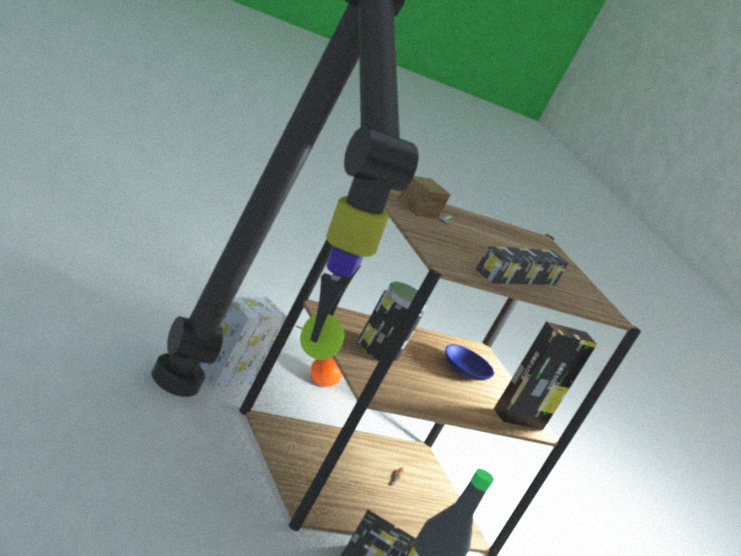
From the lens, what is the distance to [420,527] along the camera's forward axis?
2.120 meters

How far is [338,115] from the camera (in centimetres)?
423.1

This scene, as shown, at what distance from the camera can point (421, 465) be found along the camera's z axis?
231.4 centimetres

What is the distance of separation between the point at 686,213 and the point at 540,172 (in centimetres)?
59.4

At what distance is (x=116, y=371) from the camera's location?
2.117 m

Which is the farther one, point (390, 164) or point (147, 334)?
point (147, 334)

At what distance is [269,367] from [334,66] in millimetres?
565

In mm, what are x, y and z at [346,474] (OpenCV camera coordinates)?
(-42, 349, 2159)

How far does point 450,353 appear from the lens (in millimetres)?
2166

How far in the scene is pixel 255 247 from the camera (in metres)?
2.038

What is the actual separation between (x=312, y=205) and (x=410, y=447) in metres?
1.116

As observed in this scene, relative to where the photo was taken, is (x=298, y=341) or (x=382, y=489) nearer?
(x=382, y=489)

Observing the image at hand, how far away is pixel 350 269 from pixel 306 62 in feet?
10.284

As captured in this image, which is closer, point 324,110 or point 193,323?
point 324,110

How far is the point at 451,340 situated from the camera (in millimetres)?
2251

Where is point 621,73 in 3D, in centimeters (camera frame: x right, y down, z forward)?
(110.2, -89.5, 533.4)

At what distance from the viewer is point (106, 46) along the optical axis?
368.6cm
